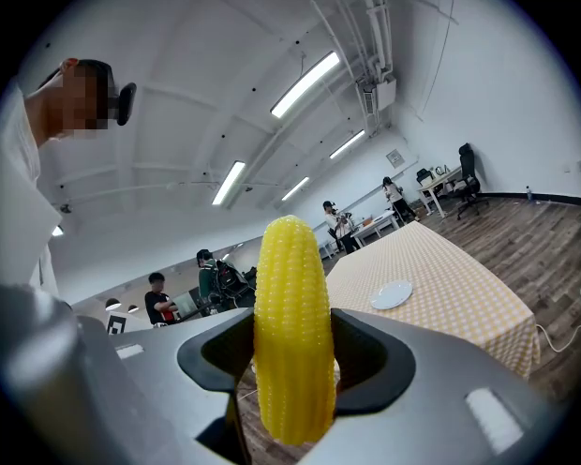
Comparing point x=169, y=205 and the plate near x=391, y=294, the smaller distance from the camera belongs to the plate near x=391, y=294.
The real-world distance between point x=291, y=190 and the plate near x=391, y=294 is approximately 457 centimeters.
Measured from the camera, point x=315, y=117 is 287 centimeters away.
